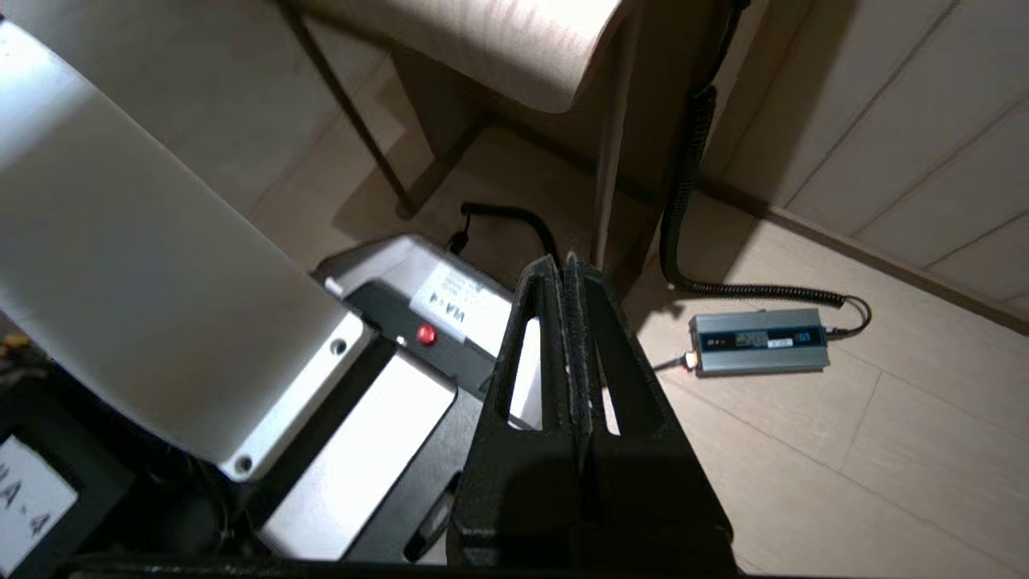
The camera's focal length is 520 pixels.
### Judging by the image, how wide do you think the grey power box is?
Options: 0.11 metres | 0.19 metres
0.11 metres

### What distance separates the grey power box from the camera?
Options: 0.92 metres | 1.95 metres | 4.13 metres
0.92 metres

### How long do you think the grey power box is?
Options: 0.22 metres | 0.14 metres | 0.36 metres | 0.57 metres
0.22 metres

